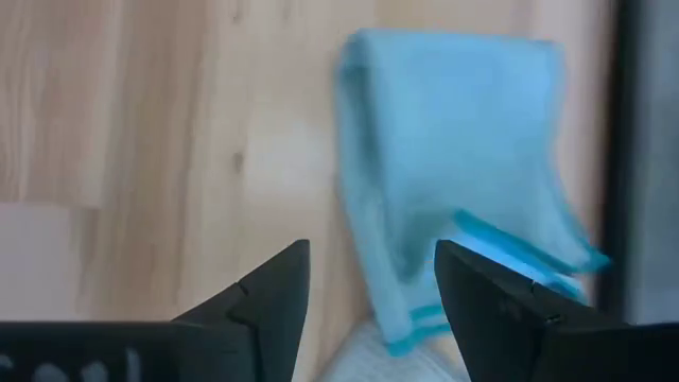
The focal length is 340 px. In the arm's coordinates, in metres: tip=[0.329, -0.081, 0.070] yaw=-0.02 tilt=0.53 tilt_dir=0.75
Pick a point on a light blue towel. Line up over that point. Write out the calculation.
Light blue towel: at (446, 181)
Where the gripper would land: (300, 226)
Gap right in the image ≈ 0.088 m
Gap up in the image ≈ 0.026 m
Image right, in the arm's axes = (cos(yaw), sin(yaw)) = (cos(-0.02), sin(-0.02)) = (1.000, -0.020)
Image up, in the arm's axes = (-sin(yaw), cos(yaw)) = (0.020, 1.000)
Move = gap right × image right + gap up × image up = 0.088 × (1.000, -0.020) + 0.026 × (0.020, 1.000) = (0.089, 0.024) m
Target = tip + move = (0.329, -0.081) + (0.089, 0.024) = (0.418, -0.057) m
Distance to move = √(0.089² + 0.024²) = 0.092 m
Already lined up (within 0.02 m)? 0.092 ≥ 0.02, so no
